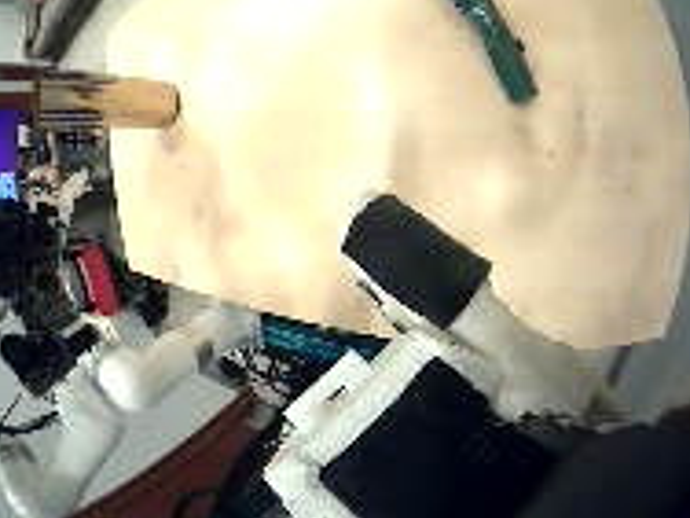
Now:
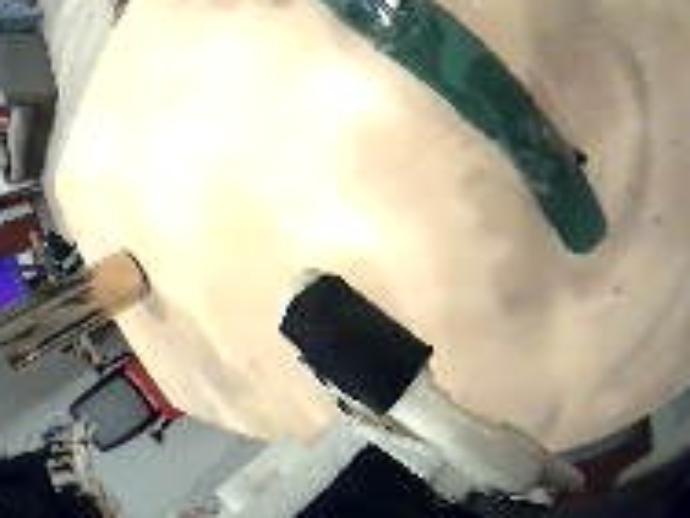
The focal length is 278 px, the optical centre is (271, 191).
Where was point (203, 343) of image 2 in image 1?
[207, 171]
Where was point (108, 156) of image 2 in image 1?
[193, 3]
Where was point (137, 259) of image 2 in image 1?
[178, 91]
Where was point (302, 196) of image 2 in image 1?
[350, 39]
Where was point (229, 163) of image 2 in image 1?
[306, 14]
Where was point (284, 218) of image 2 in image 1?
[332, 53]
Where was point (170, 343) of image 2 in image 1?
[169, 179]
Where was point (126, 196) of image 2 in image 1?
[196, 35]
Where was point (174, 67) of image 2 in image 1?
out of view
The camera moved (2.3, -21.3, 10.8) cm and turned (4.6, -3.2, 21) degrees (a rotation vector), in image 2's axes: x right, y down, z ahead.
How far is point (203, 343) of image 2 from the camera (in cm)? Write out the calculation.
Same point in image 1: (207, 171)
Lens distortion: too large to triangulate
Depth by eye ≈ 43.0 cm
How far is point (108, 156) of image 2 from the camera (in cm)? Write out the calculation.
Same point in image 1: (193, 3)
Lens distortion: too large to triangulate
Depth by eye ≈ 43.6 cm
